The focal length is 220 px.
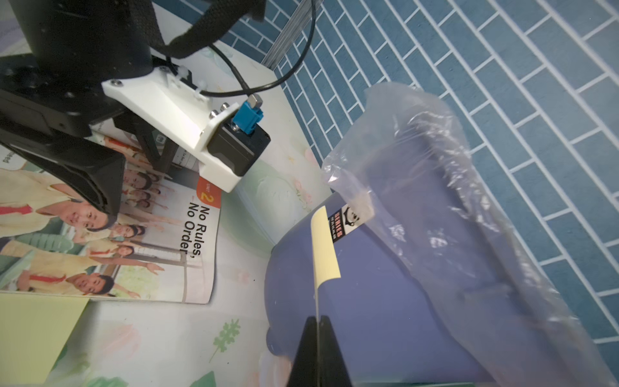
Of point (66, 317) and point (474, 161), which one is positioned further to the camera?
point (474, 161)

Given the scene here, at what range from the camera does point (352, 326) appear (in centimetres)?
18.0

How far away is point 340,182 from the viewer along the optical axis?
0.188m

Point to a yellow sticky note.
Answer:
(322, 248)

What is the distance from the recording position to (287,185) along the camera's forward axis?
473mm

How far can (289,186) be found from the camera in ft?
1.569

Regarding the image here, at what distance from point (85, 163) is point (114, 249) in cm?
11.4

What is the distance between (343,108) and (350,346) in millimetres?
532

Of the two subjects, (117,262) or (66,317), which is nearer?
(66,317)

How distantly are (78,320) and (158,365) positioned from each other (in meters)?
0.074

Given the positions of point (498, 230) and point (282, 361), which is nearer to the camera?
point (498, 230)

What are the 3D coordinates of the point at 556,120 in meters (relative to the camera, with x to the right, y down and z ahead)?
(0.407, -0.124, 0.361)

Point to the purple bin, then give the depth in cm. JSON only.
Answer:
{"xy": [385, 301], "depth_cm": 16.4}

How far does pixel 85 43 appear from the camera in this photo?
0.388ft

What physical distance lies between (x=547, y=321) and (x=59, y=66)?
0.287 metres

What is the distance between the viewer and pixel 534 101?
0.374m

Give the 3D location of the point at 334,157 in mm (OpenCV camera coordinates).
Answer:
(20, -36, 201)

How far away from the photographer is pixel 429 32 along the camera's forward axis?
18.12 inches

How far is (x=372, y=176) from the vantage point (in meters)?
0.171
